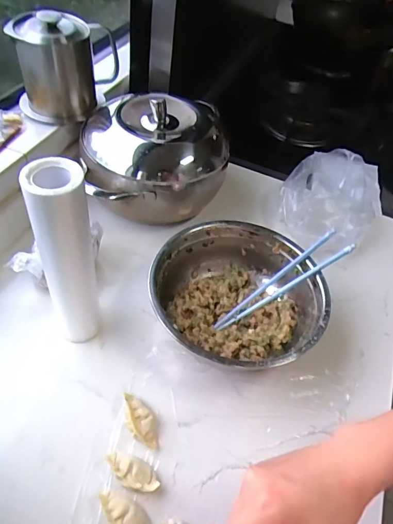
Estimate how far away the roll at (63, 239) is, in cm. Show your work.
Edges: (46, 157), (91, 339)
Actual size ≈ 21.2 cm
Size in the image = √((91 − 46)² + (339 − 157)²) = 187 px
Focal length ≈ 410 px
Distance = focal length × actual size ÷ size in the image = 410 × 21.2 ÷ 187 = 46.5 cm
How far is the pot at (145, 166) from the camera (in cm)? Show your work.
Edges: (80, 158), (229, 158)
Actual size ≈ 24.5 cm
Size in the image = 229 − 80 = 149 px
Distance = focal length × actual size ÷ size in the image = 410 × 24.5 ÷ 149 = 67.4 cm
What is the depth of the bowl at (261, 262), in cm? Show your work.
Edges: (148, 294), (330, 296)
Actual size ≈ 24.7 cm
Size in the image = √((330 − 148)² + (296 − 294)²) = 182 px
Distance = focal length × actual size ÷ size in the image = 410 × 24.7 ÷ 182 = 55.6 cm
